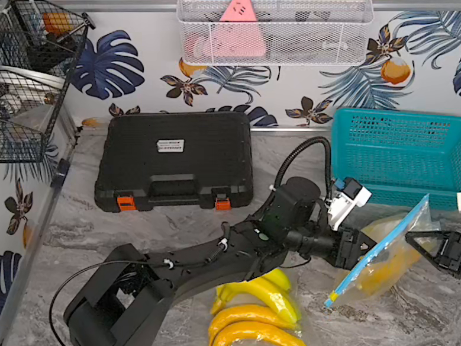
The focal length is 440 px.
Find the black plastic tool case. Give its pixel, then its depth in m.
(177, 159), 1.091 m
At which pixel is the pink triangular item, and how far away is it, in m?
(238, 29), 0.939 m
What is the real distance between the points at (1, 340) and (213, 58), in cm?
73.6
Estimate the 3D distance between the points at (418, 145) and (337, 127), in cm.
24.2
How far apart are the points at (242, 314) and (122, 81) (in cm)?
67.8
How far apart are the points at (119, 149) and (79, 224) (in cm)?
20.5
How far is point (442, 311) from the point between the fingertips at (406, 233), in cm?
25.9
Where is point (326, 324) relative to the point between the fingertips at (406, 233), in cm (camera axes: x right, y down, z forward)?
-12.1, 19.9, 12.5
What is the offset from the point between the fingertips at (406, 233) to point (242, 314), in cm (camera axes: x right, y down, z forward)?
-29.1, 17.2, 10.2
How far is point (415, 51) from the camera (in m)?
1.08
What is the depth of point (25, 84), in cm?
81.0
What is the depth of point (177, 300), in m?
0.53
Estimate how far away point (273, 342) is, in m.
0.85
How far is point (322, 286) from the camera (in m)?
0.95
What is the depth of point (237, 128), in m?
1.14
